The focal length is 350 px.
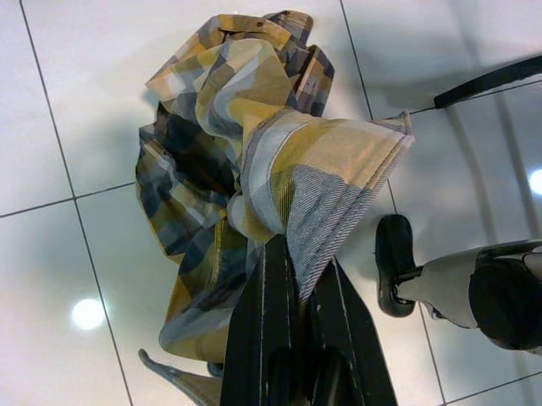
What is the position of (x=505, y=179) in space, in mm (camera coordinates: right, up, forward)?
(474, 49, 700)

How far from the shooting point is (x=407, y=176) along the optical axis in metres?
0.681

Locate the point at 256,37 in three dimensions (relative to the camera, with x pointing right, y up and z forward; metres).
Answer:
(-0.034, 0.307, 0.631)

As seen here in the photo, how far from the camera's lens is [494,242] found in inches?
27.27

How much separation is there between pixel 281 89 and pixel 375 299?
581 mm

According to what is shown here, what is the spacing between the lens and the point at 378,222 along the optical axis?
67.2 cm

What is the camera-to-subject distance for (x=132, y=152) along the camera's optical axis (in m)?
0.633

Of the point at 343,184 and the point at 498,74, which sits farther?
the point at 498,74

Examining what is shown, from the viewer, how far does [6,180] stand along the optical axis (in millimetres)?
612

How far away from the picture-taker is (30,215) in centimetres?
61.7

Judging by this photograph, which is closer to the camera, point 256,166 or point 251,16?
point 256,166

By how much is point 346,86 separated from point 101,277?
59.2 cm

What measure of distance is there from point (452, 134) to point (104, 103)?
68.1 centimetres

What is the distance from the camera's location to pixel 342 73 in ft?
2.216

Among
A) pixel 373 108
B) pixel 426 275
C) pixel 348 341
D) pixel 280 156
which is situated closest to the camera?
pixel 348 341

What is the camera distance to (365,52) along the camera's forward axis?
680 mm

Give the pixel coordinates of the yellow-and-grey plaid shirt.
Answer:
(237, 144)

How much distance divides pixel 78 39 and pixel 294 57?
0.398 meters
